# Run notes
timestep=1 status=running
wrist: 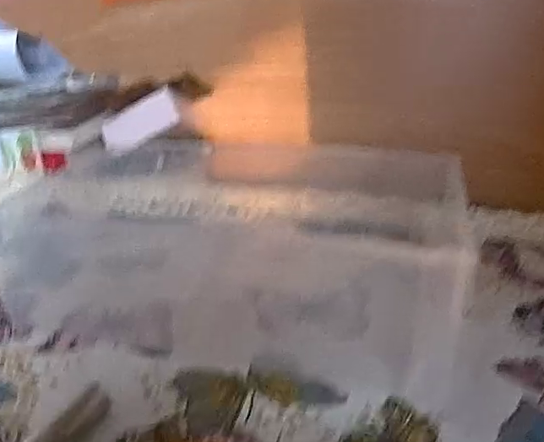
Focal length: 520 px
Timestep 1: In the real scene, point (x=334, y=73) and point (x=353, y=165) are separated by 14.9 cm, point to point.
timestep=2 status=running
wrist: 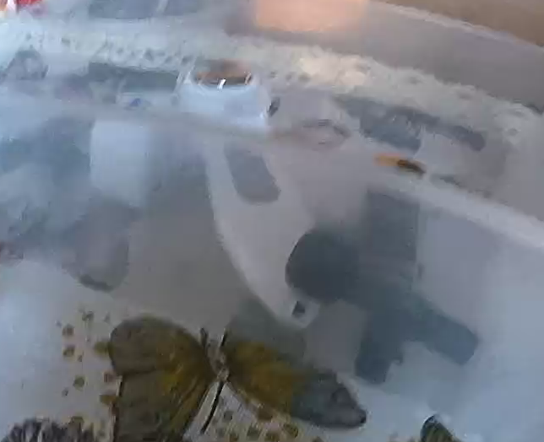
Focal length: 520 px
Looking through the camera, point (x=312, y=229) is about 11.8 cm away.
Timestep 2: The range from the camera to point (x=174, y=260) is 15.0 cm.
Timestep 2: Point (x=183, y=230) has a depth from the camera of 13.9 cm.
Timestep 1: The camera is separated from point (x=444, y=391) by 22.0 cm.
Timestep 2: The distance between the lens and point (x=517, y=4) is 31.2 cm.
